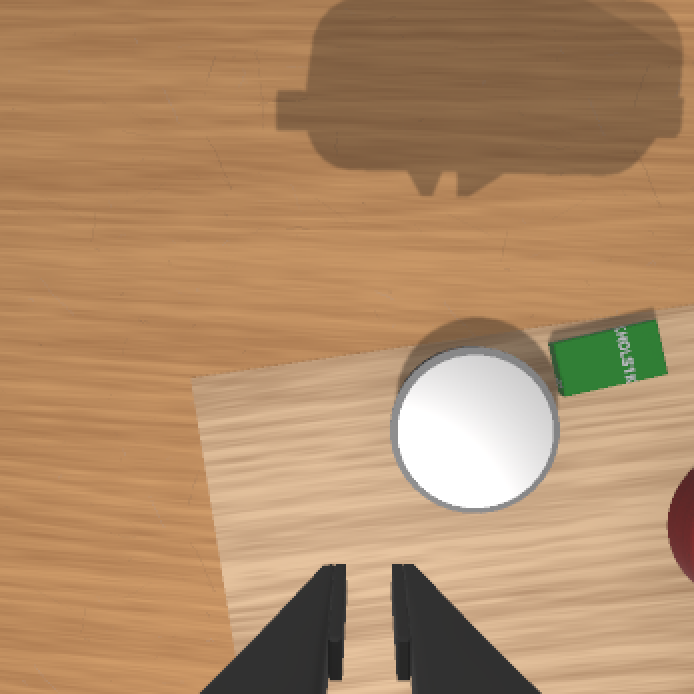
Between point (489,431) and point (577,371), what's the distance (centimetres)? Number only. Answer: 5.9
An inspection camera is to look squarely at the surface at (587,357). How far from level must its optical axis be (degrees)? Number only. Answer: 90
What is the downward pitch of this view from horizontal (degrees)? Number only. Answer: 83
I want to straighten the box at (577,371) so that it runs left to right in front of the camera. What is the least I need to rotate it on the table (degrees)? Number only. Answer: 13
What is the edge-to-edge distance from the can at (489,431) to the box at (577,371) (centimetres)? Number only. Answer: 0.9
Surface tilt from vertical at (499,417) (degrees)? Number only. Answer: 90
